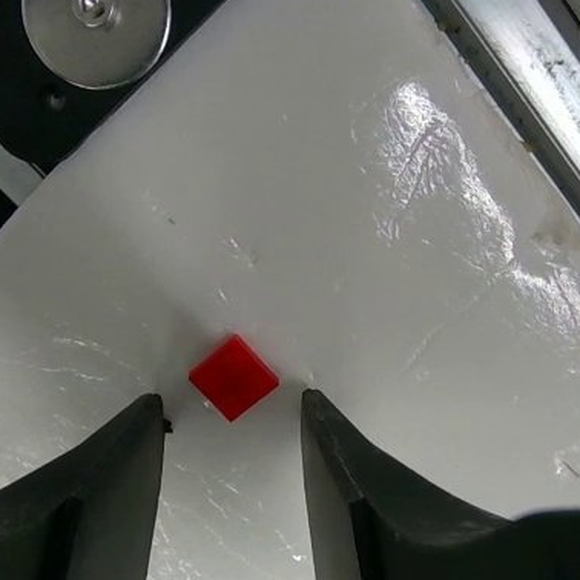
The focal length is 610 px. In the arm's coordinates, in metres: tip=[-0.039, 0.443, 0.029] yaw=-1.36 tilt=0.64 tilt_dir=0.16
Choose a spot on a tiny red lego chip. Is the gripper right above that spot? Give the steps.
Tiny red lego chip: at (235, 379)
Spot straight below the gripper: (231, 401)
Error right in the image ~ 0.001 m
Error up in the image ~ 0.006 m
Image right, in the arm's axes = (cos(yaw), sin(yaw)) = (cos(-1.36), sin(-1.36)) = (0.209, -0.978)
Image up, in the arm's axes = (-sin(yaw), cos(yaw)) = (0.978, 0.209)
Move = error right * image right + error up * image up = 0.001 * (0.209, -0.978) + 0.006 * (0.978, 0.209) = (0.006, 0.000) m
Goal = tip + move = (-0.039, 0.443) + (0.006, 0.000) = (-0.033, 0.443) m
Length of the move = sqrt(0.006**2 + 0.000**2) = 0.006 m
Lined up (within 0.02 m)? 0.006 < 0.02, so yes
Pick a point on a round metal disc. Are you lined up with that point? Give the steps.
Round metal disc: at (94, 8)
Spot straight below the gripper: (231, 401)
Error right in the image ~ -0.024 m
Error up in the image ~ 0.087 m
Image right, in the arm's axes = (cos(yaw), sin(yaw)) = (cos(-1.36), sin(-1.36)) = (0.209, -0.978)
Image up, in the arm's axes = (-sin(yaw), cos(yaw)) = (0.978, 0.209)
Move = error right * image right + error up * image up = -0.024 * (0.209, -0.978) + 0.087 * (0.978, 0.209) = (0.080, 0.042) m
Goal = tip + move = (-0.039, 0.443) + (0.080, 0.042) = (0.041, 0.485) m
Length of the move = sqrt(0.080**2 + 0.042**2) = 0.090 m
Lined up (within 0.02 m)? 0.090 >= 0.02, so no
